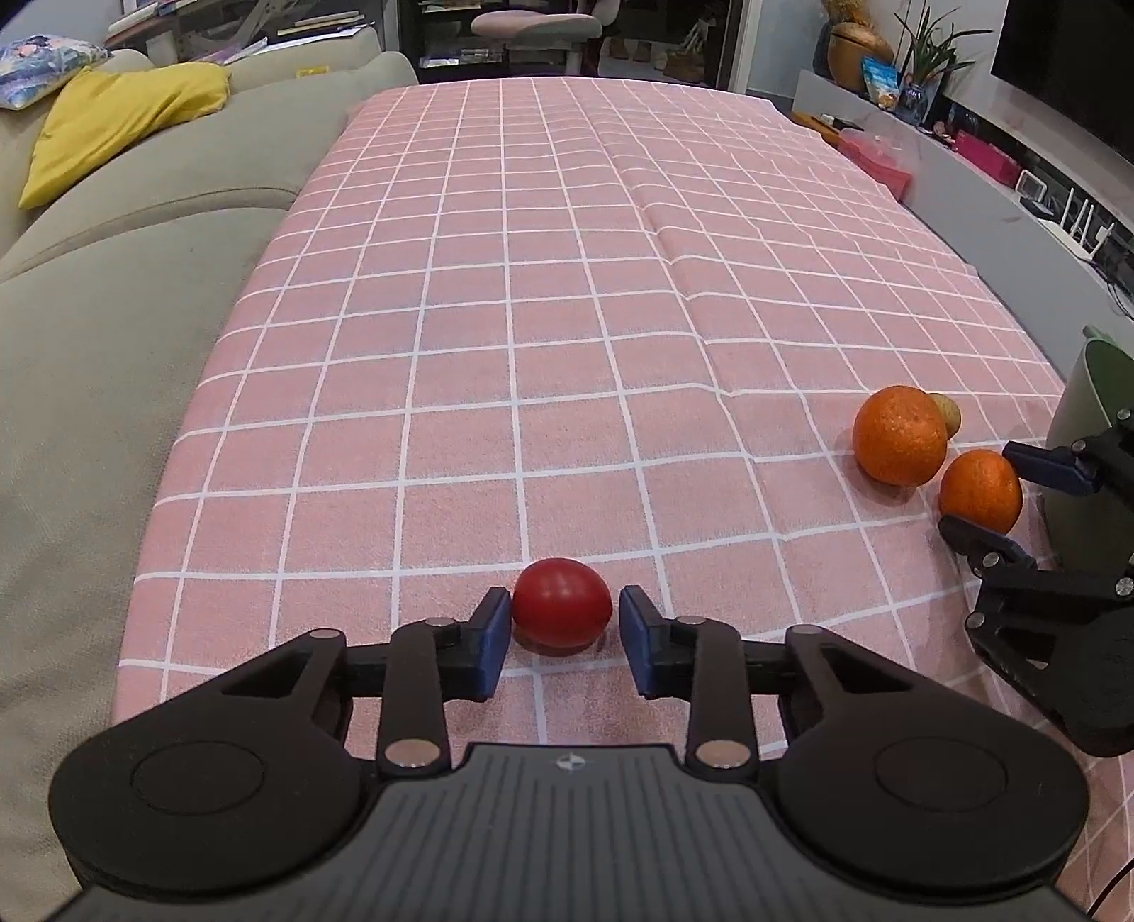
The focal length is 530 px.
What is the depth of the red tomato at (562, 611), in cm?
16.9
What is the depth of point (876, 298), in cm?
31.4
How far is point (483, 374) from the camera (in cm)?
24.2
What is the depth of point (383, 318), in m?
0.266
